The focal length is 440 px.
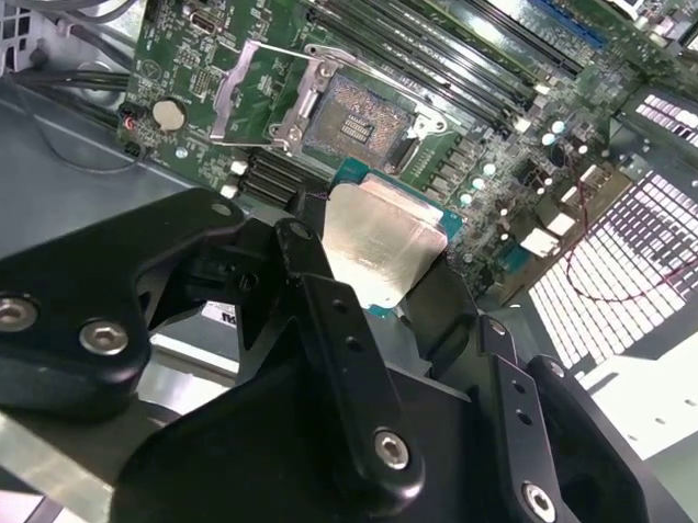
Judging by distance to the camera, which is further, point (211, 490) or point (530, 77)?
point (530, 77)

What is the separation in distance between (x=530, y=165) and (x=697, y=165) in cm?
9.4

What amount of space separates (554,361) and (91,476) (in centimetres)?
10.6

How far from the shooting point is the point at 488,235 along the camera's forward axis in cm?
33.7

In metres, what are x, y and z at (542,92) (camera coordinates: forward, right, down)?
(0.255, 0.114, -0.100)

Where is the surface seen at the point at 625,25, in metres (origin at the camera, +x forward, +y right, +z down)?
(0.192, 0.123, -0.105)

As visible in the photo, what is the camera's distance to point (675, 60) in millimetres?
201

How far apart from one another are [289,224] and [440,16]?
200mm

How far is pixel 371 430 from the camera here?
0.204ft

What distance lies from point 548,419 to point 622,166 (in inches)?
9.27

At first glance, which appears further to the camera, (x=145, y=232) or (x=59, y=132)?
(x=59, y=132)

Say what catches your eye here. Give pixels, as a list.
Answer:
- cpu cover (227, 95)

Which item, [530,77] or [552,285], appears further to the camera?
[552,285]

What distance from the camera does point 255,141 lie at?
0.297 m

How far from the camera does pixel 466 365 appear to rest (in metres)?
0.107

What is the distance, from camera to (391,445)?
0.062 metres

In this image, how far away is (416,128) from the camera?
0.283 m

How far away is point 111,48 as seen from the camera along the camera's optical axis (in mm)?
278
